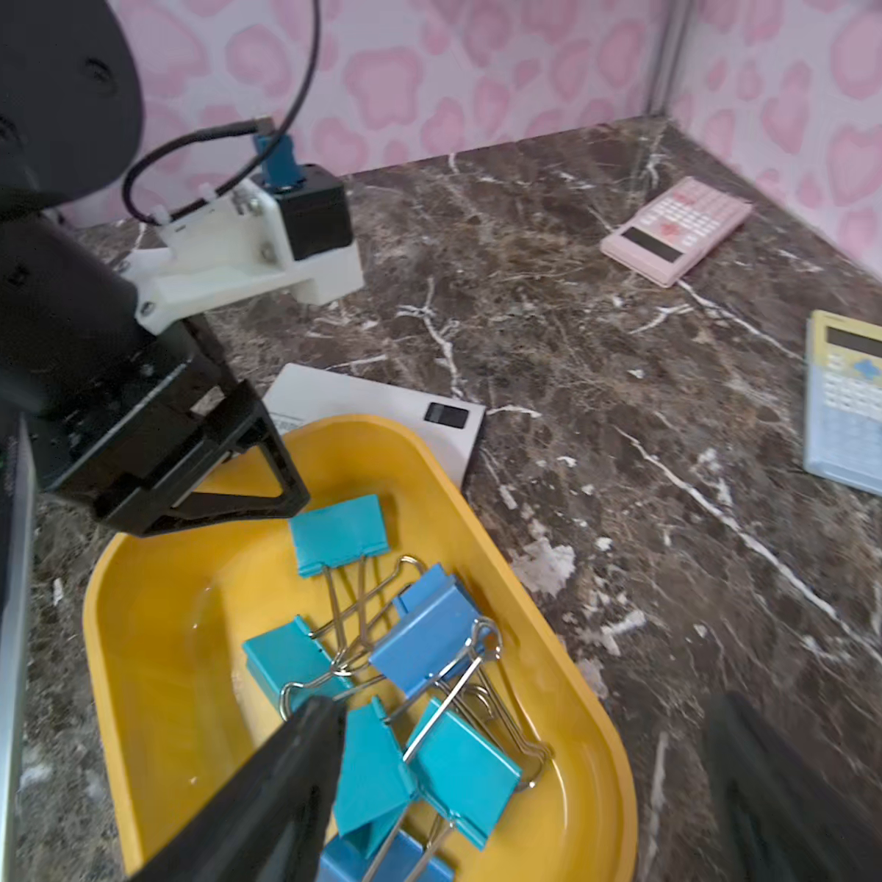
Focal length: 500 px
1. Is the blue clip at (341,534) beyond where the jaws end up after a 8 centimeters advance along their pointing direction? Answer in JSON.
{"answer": true}
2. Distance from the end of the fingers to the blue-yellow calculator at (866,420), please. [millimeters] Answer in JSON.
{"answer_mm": 374}
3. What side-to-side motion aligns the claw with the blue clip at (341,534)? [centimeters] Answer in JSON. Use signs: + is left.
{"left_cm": 10.2}
